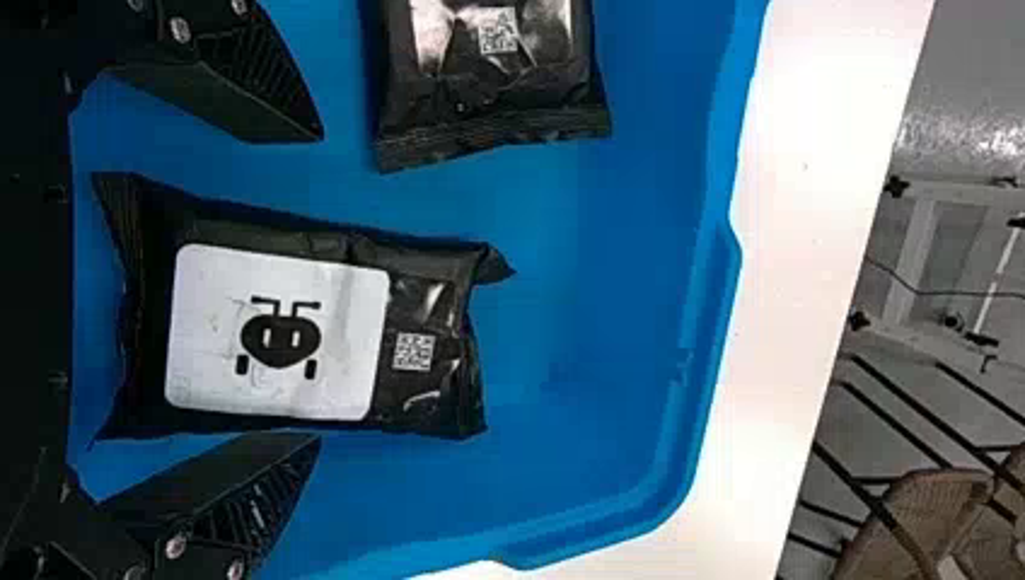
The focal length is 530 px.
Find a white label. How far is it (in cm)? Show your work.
Pixel: (276, 317)
Opposite edges: (264, 414), (285, 256)
Size in the image = sqrt((285 - 264)^2 + (414 - 256)^2) = 159 px
True size: about 5.7 cm
Depth = focal length * true size / size in the image = 530 * 5.7 / 159 = 19.0 cm
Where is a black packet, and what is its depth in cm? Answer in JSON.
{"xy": [216, 334], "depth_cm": 16.9}
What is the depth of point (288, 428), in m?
0.190
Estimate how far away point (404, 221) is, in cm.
20.5
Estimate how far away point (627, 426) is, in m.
0.219
